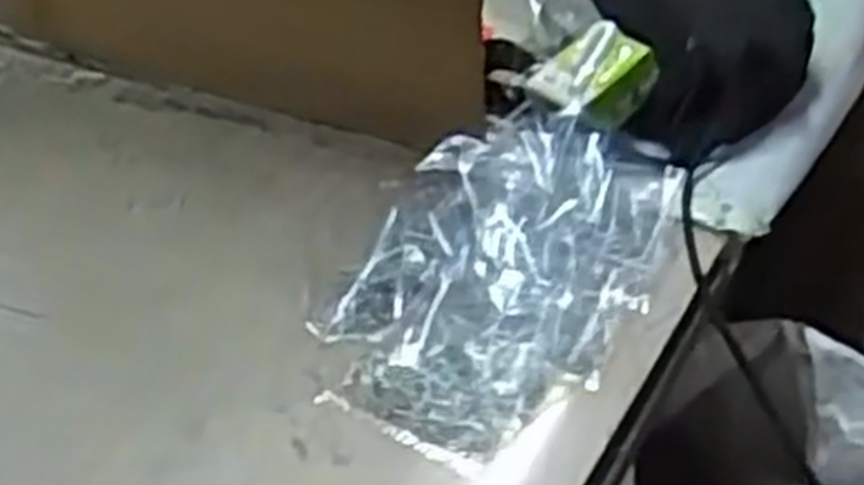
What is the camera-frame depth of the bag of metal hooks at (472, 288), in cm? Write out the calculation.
Edges: (608, 135), (400, 442)
Real size across the view: about 20.3 cm
Size in the image = sqrt((608 - 400)^2 + (442 - 135)^2) = 371 px
Focal length: about 1230 px
Distance from the camera = focal length * real size / size in the image = 1230 * 20.3 / 371 = 67.3 cm
